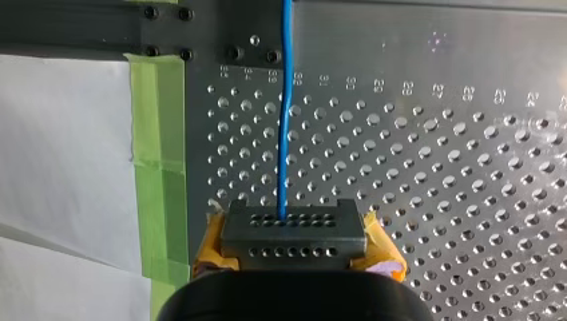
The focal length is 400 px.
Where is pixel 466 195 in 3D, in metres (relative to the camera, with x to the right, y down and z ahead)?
(0.133, 0.018, 0.298)

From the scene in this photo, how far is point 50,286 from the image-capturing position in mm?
451

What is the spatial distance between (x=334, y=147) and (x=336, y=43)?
7.7 centimetres

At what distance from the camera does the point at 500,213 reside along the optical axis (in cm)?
29.7

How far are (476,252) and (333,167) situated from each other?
0.126 m

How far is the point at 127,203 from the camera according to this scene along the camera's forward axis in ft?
1.252

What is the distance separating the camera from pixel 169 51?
12.75 inches

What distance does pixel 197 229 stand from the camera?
369mm

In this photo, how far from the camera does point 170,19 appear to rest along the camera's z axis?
315 mm

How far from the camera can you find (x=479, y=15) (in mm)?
260

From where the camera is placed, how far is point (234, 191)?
34.7 centimetres

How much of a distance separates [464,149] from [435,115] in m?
0.032

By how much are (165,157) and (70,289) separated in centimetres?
21.1

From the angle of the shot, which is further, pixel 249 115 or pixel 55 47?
pixel 55 47

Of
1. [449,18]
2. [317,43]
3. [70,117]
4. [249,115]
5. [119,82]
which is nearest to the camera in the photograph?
[449,18]

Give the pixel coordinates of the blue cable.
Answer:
(284, 131)

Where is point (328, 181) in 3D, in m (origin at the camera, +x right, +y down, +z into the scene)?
(0.034, 0.008, 0.321)

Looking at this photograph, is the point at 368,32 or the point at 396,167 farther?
the point at 396,167
